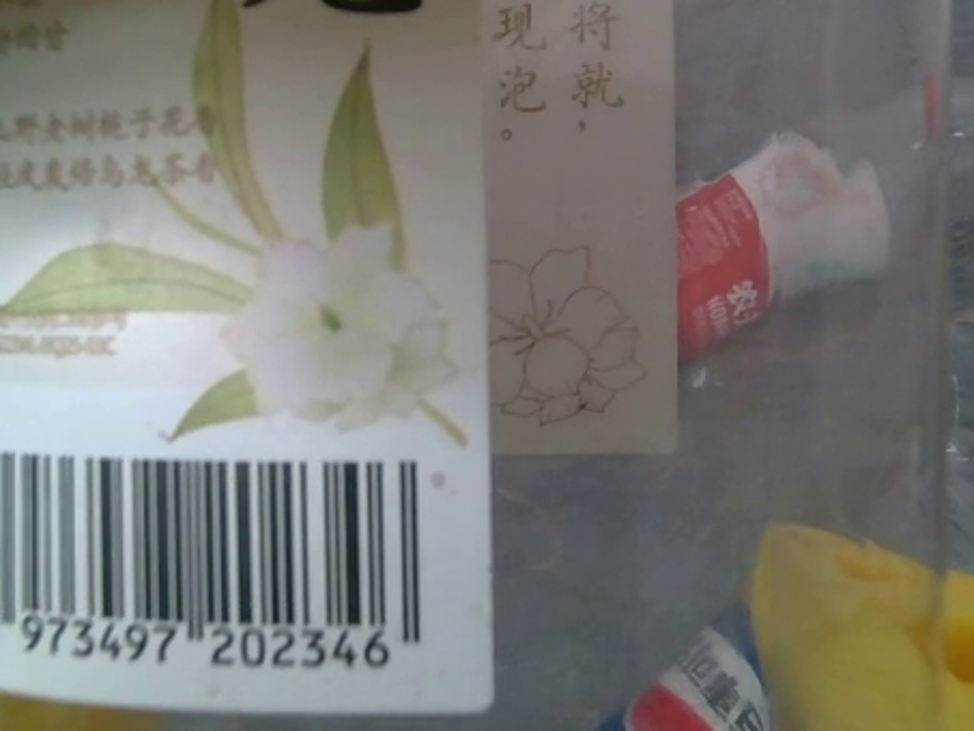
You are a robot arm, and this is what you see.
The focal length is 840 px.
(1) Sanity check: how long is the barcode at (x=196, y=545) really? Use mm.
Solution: Measured along its longest side, the barcode at (x=196, y=545) is about 26 mm.
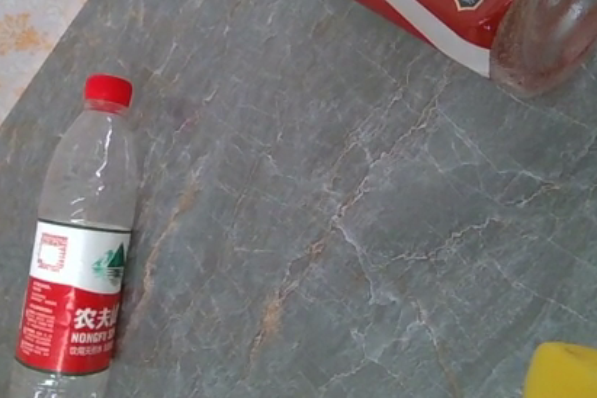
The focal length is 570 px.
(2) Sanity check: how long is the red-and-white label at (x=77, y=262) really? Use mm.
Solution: Measured along its longest side, the red-and-white label at (x=77, y=262) is about 89 mm.
